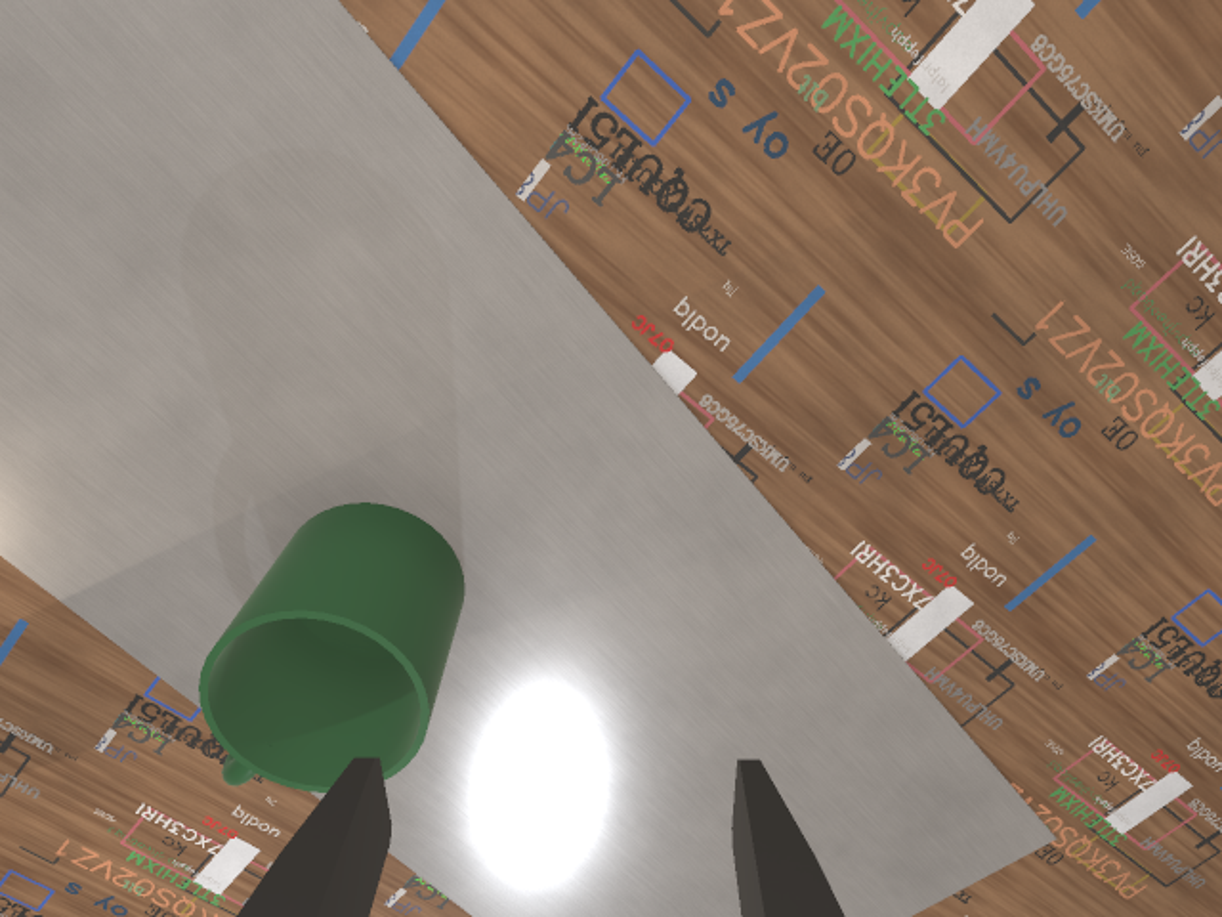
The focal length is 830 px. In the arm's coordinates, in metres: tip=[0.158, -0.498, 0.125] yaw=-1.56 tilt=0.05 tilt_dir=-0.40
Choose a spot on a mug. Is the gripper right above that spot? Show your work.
Mug: pixel (333, 673)
Going straight down, the gripper lands at: (588, 365)
Offset right in the picture ≈ -0.111 m
Offset up in the picture ≈ -0.131 m
Picture right, in the arm's axes = (cos(yaw), sin(yaw)) = (cos(-1.56), sin(-1.56)) = (0.011, -1.000)
Picture up, in the arm's axes = (-sin(yaw), cos(yaw)) = (1.000, 0.011)
Move = offset right × picture right + offset up × picture up = -0.111 × (0.011, -1.000) + (-0.131) × (1.000, 0.011) = (-0.132, 0.110) m
Target = tip + move = (0.158, -0.498) + (-0.132, 0.110) = (0.026, -0.388) m
Length of the move = √((-0.132)² + 0.110²) = 0.172 m
Lined up (within 0.02 m)? 0.172 ≥ 0.02, so no
